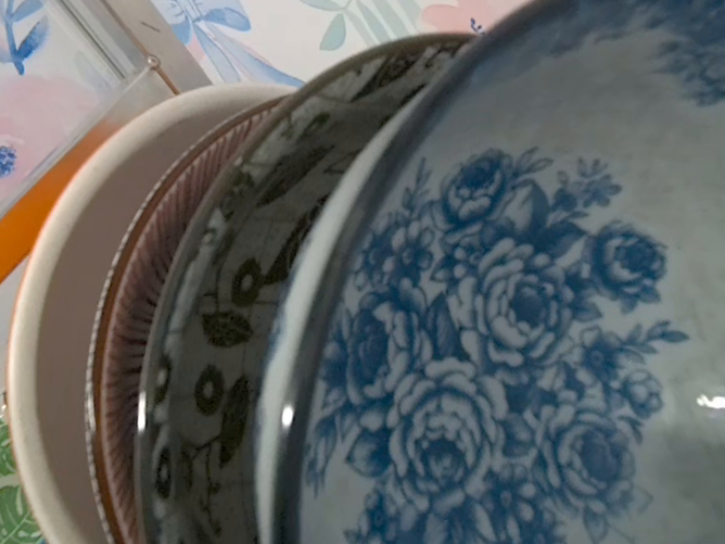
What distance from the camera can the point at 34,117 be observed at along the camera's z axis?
61.3cm

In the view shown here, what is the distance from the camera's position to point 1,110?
0.595 m

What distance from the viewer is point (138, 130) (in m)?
0.146

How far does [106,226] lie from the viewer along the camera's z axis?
140mm

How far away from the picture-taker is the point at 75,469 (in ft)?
0.435

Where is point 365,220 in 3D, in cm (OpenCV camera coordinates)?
(0.0, -0.6, 8.3)

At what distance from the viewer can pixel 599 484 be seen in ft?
0.454

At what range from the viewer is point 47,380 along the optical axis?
132mm

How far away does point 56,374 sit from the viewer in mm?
132

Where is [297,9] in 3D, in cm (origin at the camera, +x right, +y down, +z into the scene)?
(-4.3, -15.7, 45.0)

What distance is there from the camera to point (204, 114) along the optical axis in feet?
0.501
